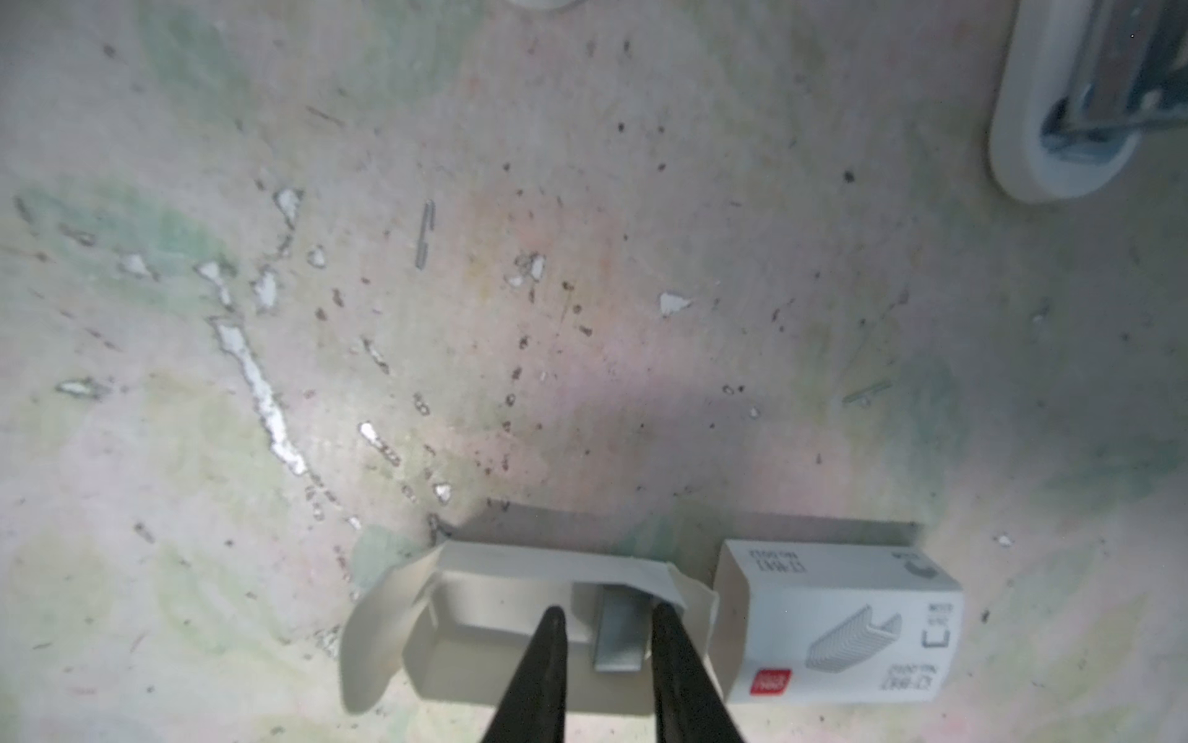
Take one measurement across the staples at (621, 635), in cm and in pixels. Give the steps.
Actual size ≈ 2.0 cm
Edges: (617, 672), (628, 586)
Apparent size = √((628 - 617)² + (672 - 586)²) = 87 px
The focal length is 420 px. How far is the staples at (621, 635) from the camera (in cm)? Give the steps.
Distance from the camera = focal length × actual size / apparent size = 420 × 2.0 / 87 = 9.7 cm
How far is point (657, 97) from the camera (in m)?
0.08
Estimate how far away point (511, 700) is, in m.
0.07
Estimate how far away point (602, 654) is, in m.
0.10
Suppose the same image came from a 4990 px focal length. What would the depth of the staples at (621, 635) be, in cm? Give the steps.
Distance from the camera = focal length × actual size / apparent size = 4990 × 2.0 / 87 = 114.7 cm
